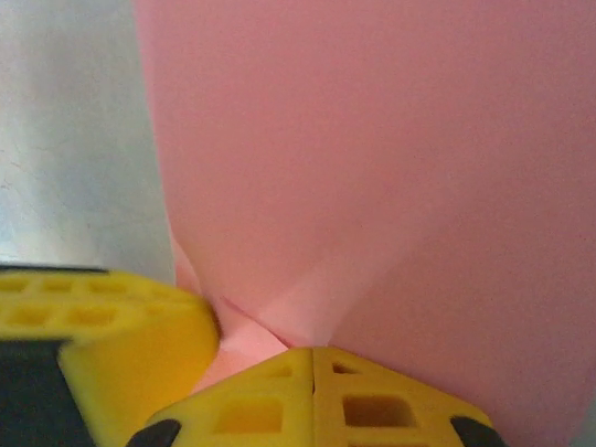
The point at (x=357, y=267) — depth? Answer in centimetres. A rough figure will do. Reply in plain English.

It's about 8 centimetres away.

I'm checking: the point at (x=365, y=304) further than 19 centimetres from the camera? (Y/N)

N

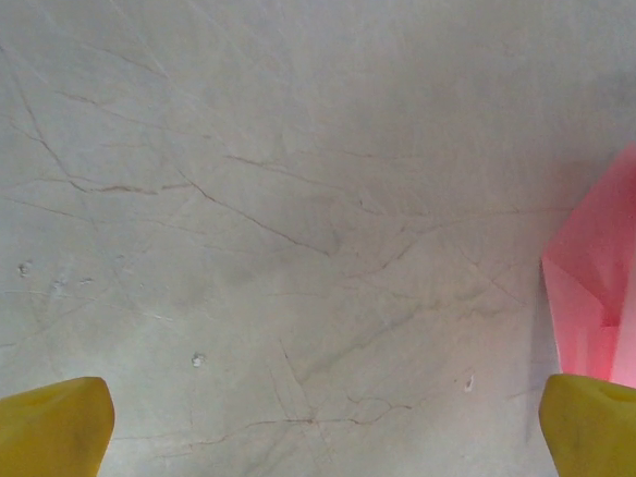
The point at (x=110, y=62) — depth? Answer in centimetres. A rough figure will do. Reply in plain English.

It's about 13 centimetres away.

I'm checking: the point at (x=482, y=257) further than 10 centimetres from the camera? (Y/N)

Y

